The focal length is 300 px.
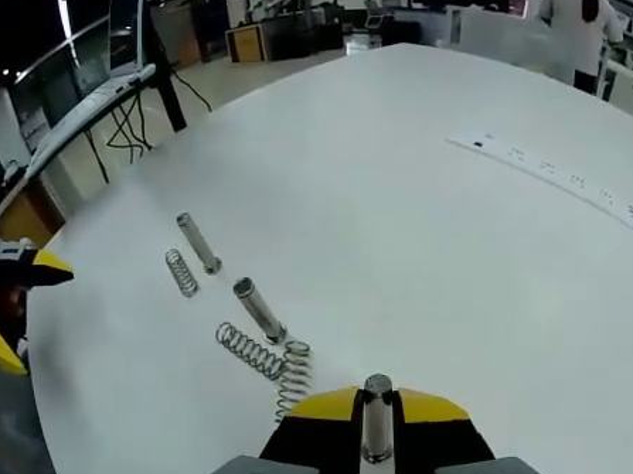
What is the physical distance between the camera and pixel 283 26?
4.056 m

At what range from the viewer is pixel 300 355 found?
17.9 centimetres

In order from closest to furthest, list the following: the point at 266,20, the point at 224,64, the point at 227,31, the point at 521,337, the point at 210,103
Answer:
the point at 521,337
the point at 210,103
the point at 266,20
the point at 227,31
the point at 224,64

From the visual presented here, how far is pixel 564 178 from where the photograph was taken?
255mm

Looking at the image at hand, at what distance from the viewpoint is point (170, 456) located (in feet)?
0.463

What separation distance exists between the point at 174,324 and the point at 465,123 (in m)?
0.416

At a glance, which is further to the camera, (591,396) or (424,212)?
(424,212)

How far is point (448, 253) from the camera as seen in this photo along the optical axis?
8.40 inches

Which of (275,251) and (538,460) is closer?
(538,460)

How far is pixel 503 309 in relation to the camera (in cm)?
17.1

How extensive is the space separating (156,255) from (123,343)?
0.314ft

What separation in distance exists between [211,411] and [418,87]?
0.564 meters

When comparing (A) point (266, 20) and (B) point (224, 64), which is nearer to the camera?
(A) point (266, 20)

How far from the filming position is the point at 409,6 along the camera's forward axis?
3.893m

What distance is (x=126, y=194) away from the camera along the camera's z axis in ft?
1.283

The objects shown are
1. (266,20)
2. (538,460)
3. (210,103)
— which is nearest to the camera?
(538,460)

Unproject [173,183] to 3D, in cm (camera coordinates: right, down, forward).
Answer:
(-19.5, -7.4, 37.1)

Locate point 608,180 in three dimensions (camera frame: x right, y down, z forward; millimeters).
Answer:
(366, -86, 245)

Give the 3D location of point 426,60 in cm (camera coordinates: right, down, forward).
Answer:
(26.1, -46.8, 64.4)

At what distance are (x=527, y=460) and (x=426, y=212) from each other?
209 millimetres

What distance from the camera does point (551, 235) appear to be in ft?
0.672

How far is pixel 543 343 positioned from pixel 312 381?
15.3 cm

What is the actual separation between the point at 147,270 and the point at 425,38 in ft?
15.085
